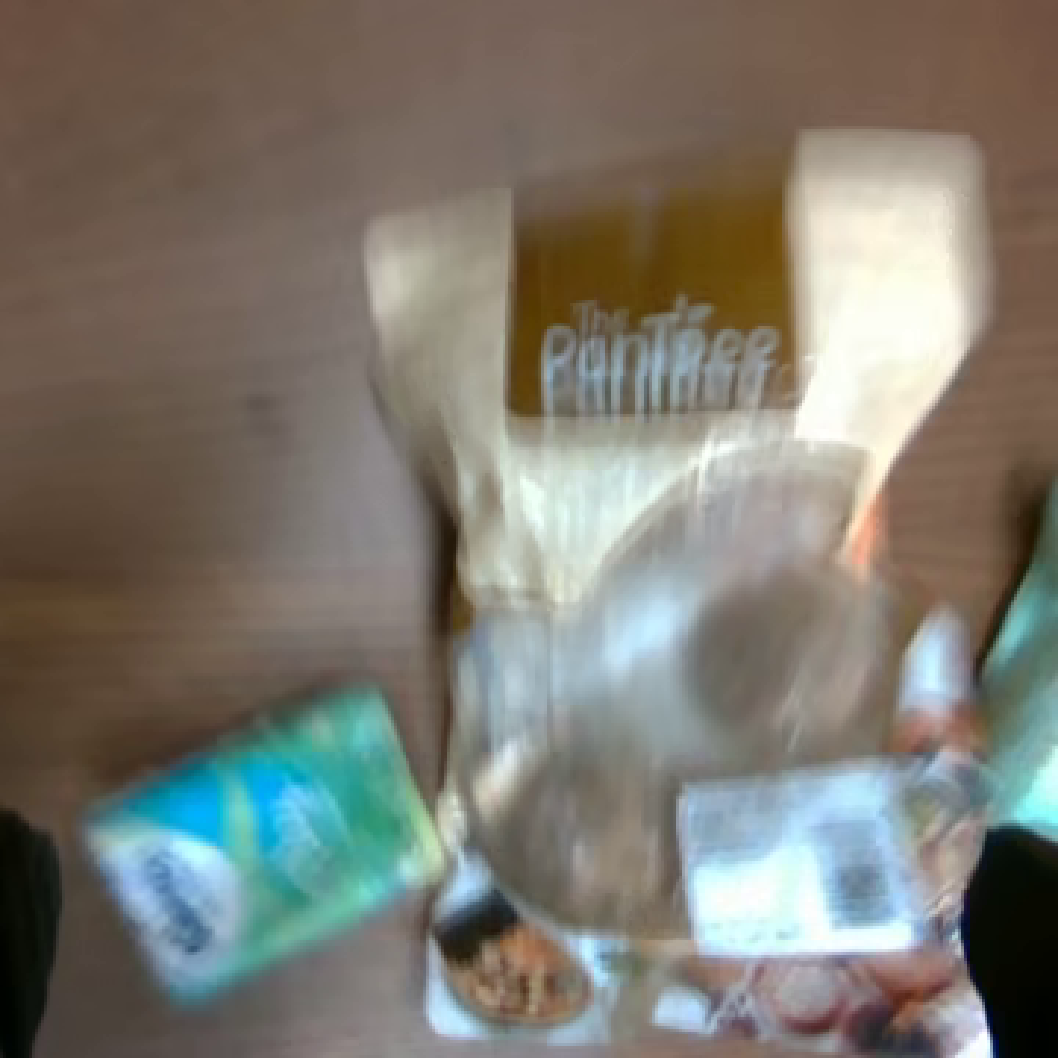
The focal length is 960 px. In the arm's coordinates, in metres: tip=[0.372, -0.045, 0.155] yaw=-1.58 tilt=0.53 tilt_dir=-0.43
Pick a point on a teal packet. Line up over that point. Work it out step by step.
Teal packet: pixel (268, 841)
Spot straight below the gripper: (358, 670)
Error right in the picture ≈ -0.023 m
Error up in the picture ≈ -0.037 m
Picture right, in the arm's axes = (cos(yaw), sin(yaw)) = (cos(-1.58), sin(-1.58)) = (-0.009, -1.000)
Picture up, in the arm's axes = (-sin(yaw), cos(yaw)) = (1.000, -0.009)
Move = error right × picture right + error up × picture up = -0.023 × (-0.009, -1.000) + (-0.037) × (1.000, -0.009) = (-0.037, 0.023) m
New position = tip + move = (0.372, -0.045) + (-0.037, 0.023) = (0.335, -0.022) m
Distance to move = √((-0.037)² + 0.023²) = 0.044 m
Lined up to begin with (within 0.02 m)? 0.044 ≥ 0.02, so no
